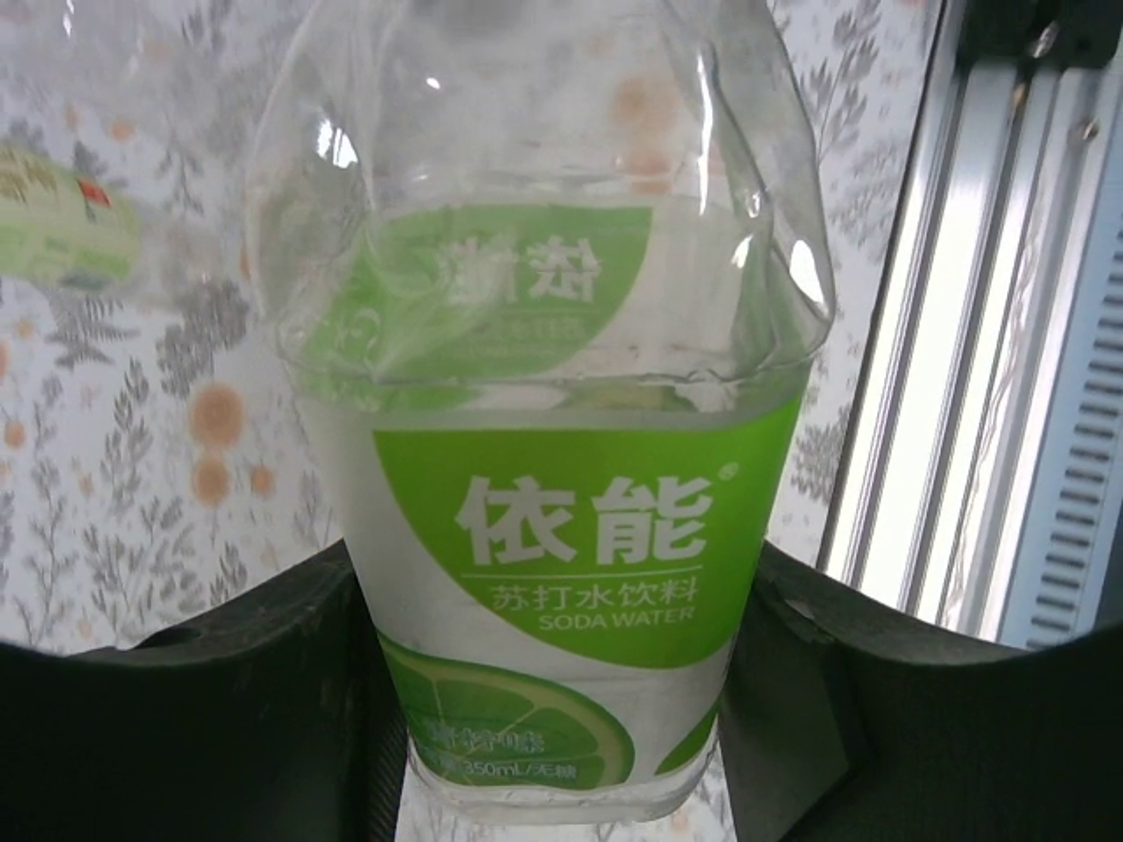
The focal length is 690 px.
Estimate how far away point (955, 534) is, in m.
0.355
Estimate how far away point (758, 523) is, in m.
0.077
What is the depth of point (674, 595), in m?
0.076
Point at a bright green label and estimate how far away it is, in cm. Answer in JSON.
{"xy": [609, 542], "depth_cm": 7.0}
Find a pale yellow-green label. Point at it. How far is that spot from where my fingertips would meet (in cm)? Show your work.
Where the fingertips would meet: at (560, 509), depth ≈ 14.9 cm
Pale yellow-green label: at (67, 228), depth ≈ 33.5 cm
Ahead = object depth - fingertip depth = 33.5 - 14.9 = 18.6 cm
Right of the fingertips ≈ -24.2 cm
Down from the fingertips ≈ -11.4 cm
Total distance = sqrt(ahead^2 + right^2 + down^2) = sqrt(18.6^2 + (-24.2)^2 + (-11.4)^2) = 32.6 cm
